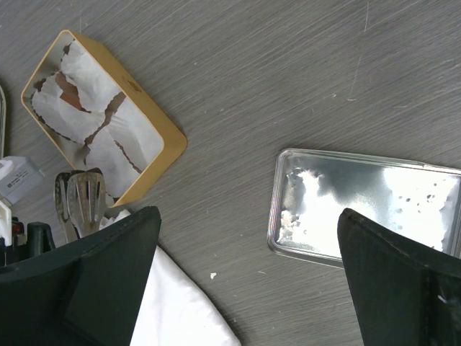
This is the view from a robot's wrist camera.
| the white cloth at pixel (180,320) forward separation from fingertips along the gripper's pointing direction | 3.0 centimetres |
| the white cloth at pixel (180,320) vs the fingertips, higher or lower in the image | lower |
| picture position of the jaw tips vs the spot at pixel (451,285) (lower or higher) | higher |
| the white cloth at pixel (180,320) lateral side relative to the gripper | left |
